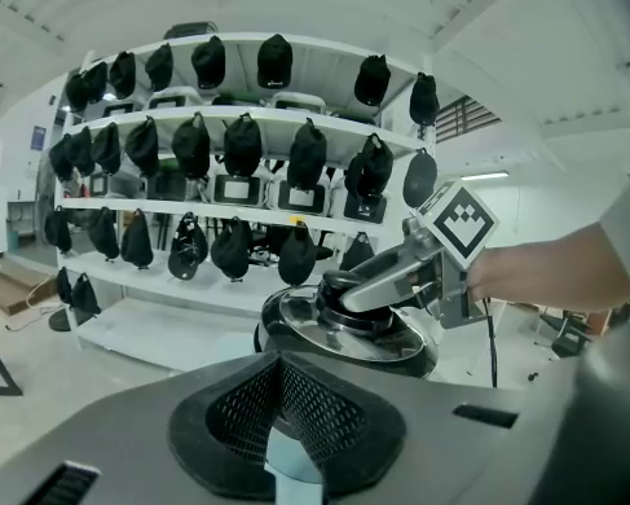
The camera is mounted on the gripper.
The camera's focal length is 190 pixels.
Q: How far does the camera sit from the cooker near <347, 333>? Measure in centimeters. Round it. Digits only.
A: 22
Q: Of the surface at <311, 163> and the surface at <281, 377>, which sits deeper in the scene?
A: surface at <311, 163>
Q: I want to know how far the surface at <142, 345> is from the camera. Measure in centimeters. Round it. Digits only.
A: 83
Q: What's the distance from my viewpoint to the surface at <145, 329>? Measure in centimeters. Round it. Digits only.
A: 95
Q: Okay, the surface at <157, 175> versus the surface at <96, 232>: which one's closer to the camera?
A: surface at <96, 232>
